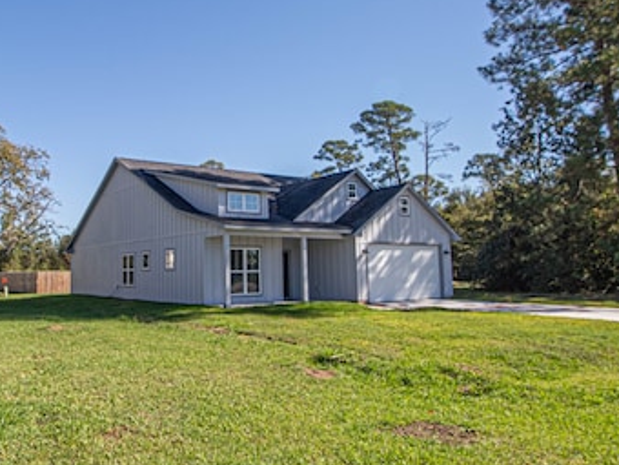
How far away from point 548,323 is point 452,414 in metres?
7.73

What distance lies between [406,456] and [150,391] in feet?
9.77

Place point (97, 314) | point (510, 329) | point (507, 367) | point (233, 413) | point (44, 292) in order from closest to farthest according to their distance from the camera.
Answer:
point (233, 413) → point (507, 367) → point (510, 329) → point (97, 314) → point (44, 292)

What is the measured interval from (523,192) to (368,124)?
1519 centimetres

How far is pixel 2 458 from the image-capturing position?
351 cm

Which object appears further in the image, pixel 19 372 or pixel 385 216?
pixel 385 216

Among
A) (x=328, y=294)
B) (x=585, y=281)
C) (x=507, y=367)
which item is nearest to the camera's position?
(x=507, y=367)

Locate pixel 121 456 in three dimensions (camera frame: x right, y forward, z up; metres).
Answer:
(-1.45, 3.66, -1.72)

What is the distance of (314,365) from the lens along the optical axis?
733 centimetres

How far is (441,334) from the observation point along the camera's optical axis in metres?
10.3

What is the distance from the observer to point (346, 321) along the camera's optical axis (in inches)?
482

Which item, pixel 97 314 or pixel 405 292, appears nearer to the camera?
pixel 97 314

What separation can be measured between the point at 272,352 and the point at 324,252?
453 inches

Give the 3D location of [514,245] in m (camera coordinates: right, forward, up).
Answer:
(9.36, 25.82, -0.61)

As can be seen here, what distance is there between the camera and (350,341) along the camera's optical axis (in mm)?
9233

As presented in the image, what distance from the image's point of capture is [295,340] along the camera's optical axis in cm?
945

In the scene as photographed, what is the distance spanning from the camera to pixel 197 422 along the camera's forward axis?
179 inches

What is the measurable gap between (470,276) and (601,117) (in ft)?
35.3

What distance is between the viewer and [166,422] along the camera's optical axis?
4509 millimetres

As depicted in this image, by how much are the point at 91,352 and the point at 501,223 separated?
22812 millimetres

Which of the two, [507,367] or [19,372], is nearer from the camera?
[19,372]

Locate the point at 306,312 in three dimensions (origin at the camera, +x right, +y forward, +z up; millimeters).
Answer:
(-164, 14007, -2208)

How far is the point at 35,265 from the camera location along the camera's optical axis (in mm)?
40452
